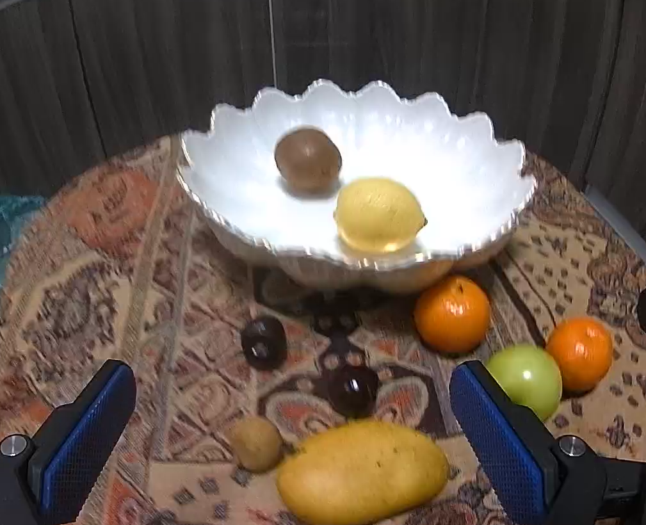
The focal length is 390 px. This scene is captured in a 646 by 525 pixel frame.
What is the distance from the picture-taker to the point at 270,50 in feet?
2.222

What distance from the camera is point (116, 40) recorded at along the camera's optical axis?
603mm

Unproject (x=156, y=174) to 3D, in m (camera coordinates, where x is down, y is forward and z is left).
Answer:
(-0.094, 0.388, 0.177)

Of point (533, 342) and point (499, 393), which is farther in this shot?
point (533, 342)

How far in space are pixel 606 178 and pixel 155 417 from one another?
591 mm

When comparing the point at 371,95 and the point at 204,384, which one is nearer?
the point at 204,384

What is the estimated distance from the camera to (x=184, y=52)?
0.650 m

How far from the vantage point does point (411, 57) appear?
0.716 meters

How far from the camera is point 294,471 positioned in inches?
5.73

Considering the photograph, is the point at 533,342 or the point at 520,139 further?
the point at 520,139

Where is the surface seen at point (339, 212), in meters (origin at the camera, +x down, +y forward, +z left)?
(-0.033, 0.262, -0.011)

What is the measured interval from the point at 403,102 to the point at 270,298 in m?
0.260

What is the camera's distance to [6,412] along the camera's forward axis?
0.174m

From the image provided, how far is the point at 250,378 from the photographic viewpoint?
21.6cm

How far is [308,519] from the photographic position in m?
0.139

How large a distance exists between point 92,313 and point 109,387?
0.617ft

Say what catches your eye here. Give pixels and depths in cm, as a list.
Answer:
- mango [362,474]: 14.4 cm
- scalloped bowl [502,177]: 29.7 cm

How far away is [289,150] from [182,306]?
15.4 cm
